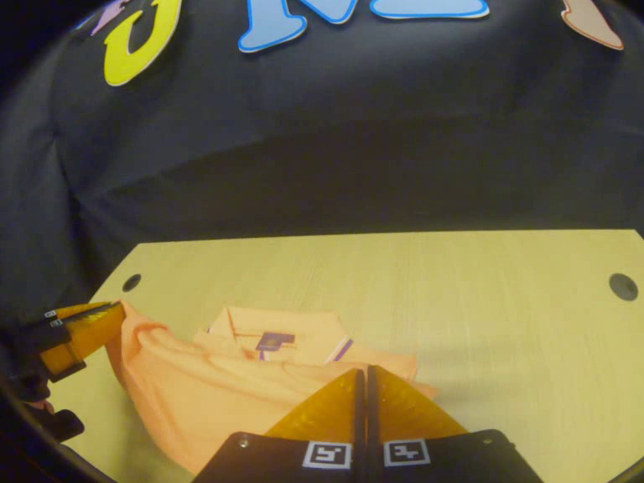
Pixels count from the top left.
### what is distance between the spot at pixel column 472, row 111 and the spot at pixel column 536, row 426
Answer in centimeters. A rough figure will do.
roughly 41 cm

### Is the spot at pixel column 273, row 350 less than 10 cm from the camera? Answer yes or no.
no

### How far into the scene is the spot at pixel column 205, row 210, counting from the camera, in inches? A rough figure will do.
roughly 20 in

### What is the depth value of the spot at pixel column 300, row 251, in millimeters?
roughly 434 mm

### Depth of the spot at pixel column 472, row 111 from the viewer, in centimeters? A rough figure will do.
roughly 28 cm

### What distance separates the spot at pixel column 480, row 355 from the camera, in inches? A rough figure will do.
roughly 8 in

